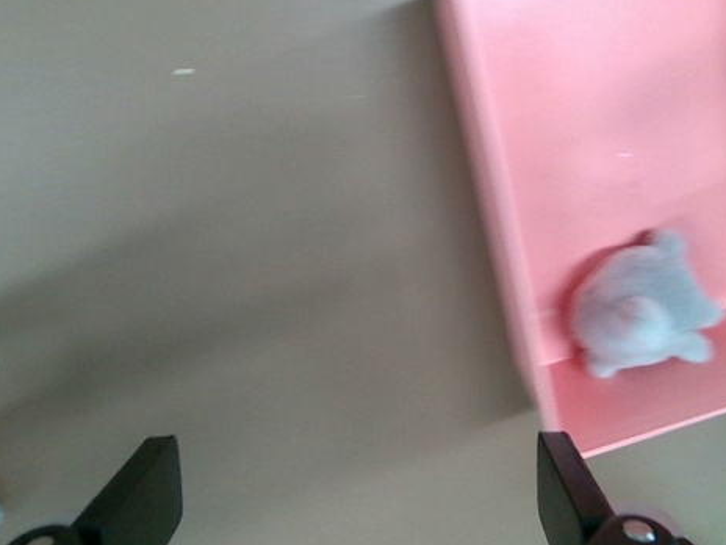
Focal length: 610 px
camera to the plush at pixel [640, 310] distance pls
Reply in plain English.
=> The plush at pixel [640, 310] has a depth from the camera of 40.1cm.
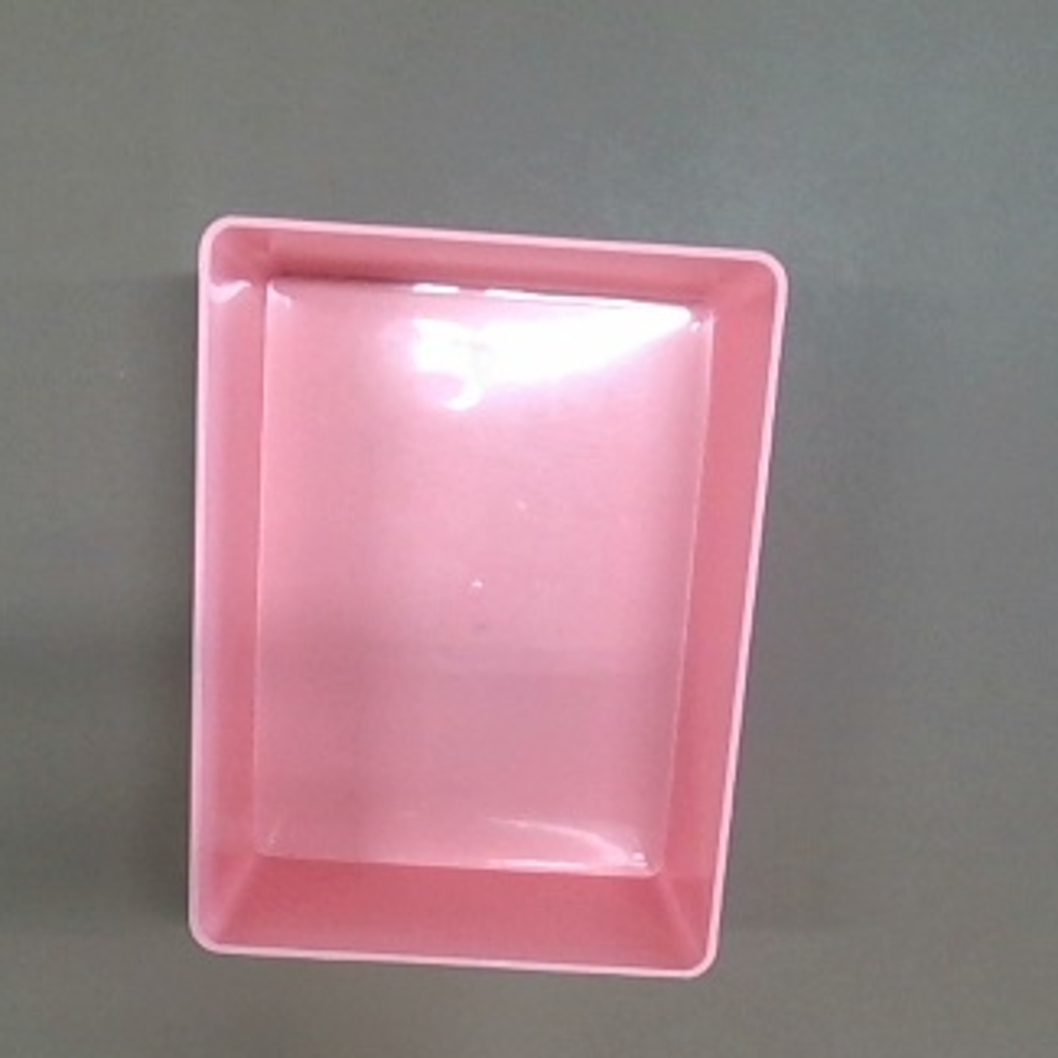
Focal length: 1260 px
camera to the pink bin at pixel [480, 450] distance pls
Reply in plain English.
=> The pink bin at pixel [480, 450] has a depth from the camera of 62.2cm.
